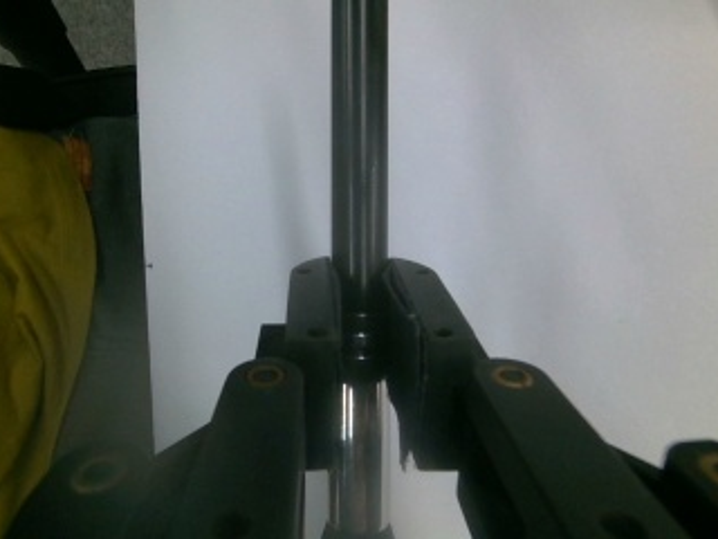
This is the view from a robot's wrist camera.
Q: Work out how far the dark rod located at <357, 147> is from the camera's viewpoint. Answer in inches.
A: 3.3 inches
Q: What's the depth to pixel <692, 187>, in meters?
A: 0.196 meters
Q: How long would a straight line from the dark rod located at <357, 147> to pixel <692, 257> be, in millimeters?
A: 165 millimeters
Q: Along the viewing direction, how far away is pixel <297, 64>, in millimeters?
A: 212 millimeters
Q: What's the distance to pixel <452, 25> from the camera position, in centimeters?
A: 21.3 centimeters
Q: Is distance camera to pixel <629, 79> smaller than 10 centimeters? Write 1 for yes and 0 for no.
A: 0
